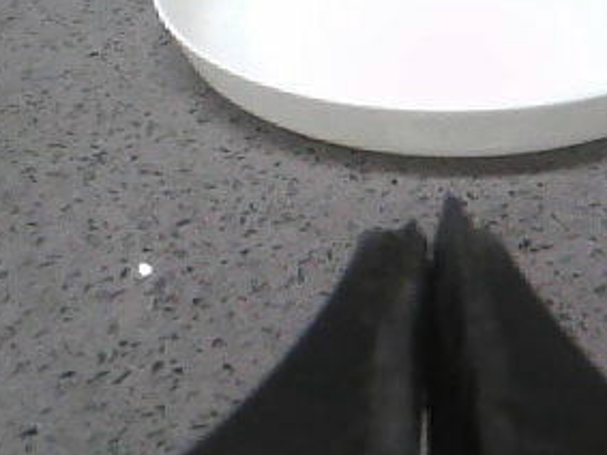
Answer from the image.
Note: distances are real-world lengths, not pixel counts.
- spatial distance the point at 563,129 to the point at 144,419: 11 cm.
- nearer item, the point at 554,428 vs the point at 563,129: The point at 554,428.
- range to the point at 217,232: 24 cm.
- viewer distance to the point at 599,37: 30 cm.
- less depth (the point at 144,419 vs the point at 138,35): The point at 144,419.
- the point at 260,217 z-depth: 25 cm.
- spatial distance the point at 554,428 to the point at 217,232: 17 cm.
